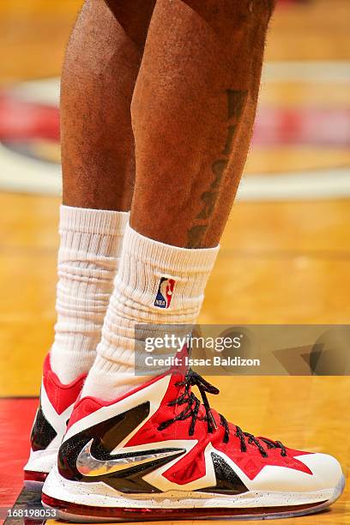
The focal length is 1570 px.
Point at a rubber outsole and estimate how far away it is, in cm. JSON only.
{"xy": [181, 515], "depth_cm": 176.1}
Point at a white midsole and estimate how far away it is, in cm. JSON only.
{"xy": [171, 499], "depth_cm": 175.7}
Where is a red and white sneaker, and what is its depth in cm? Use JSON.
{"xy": [178, 463], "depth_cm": 175.5}
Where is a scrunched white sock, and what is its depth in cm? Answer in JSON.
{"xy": [83, 285], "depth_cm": 187.2}
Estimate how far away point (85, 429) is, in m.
1.75
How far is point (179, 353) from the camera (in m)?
1.77
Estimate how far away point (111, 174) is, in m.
1.88
